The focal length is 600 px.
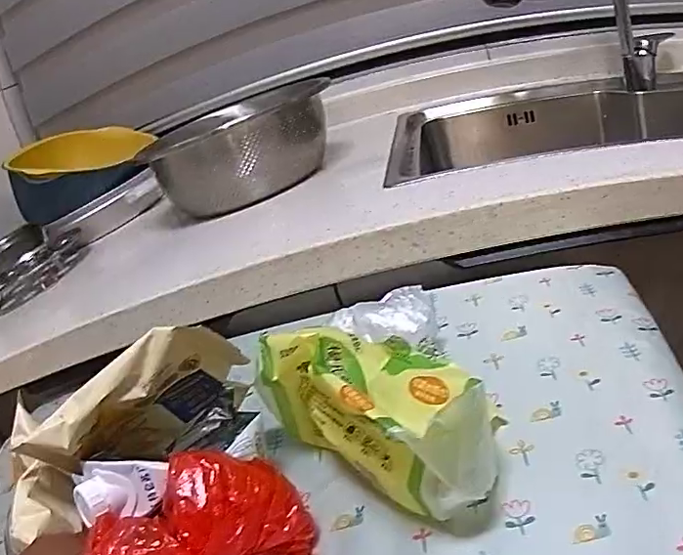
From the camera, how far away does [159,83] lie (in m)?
1.111

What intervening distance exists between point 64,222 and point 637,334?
2.902ft

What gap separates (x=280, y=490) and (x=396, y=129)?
2.274 feet

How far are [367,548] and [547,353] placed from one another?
0.625ft

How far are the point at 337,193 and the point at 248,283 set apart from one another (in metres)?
0.165

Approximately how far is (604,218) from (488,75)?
1.903 ft

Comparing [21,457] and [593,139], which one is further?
[593,139]

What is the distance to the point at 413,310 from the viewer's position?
0.438 metres

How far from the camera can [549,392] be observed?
1.197 feet

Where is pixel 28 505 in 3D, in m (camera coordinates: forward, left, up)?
(0.312, 0.195, -0.119)

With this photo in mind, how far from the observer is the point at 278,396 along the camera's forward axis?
0.378 m

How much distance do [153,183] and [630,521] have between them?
928mm

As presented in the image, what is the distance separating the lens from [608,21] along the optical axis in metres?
0.977

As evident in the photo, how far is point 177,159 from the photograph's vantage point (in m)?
0.735

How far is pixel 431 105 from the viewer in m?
1.014

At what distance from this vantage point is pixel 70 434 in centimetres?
31.7

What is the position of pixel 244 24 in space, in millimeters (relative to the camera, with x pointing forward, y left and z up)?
(1052, 195, 474)

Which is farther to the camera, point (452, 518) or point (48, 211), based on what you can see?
point (48, 211)

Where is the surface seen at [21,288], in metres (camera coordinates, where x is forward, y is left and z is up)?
(0.850, 0.498, 0.014)

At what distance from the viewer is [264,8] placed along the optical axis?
1037 millimetres

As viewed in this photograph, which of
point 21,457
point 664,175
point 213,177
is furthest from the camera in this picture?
point 213,177

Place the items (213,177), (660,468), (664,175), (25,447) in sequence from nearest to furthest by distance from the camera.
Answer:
1. (660,468)
2. (25,447)
3. (664,175)
4. (213,177)

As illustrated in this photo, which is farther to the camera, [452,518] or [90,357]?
[90,357]
